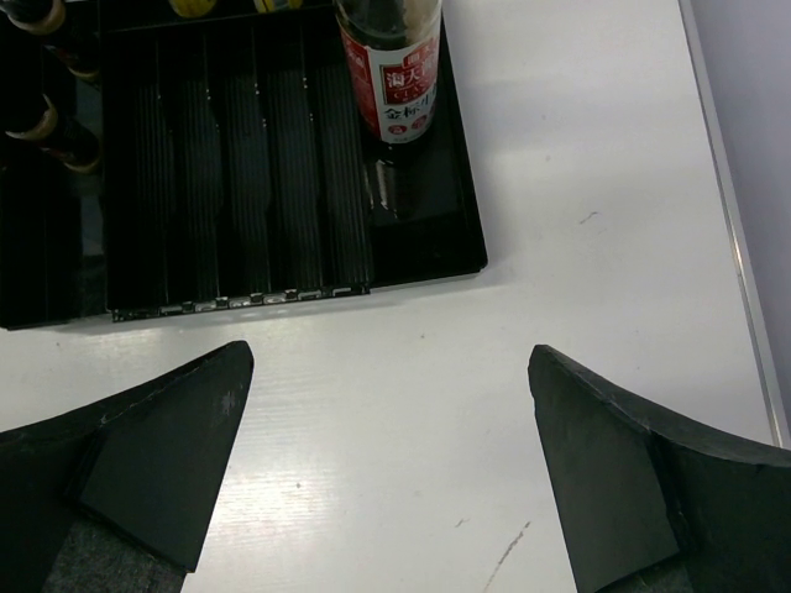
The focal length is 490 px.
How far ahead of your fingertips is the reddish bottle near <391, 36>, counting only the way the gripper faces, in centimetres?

approx. 21.2 centimetres

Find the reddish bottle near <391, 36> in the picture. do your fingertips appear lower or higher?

lower

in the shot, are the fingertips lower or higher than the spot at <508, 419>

higher

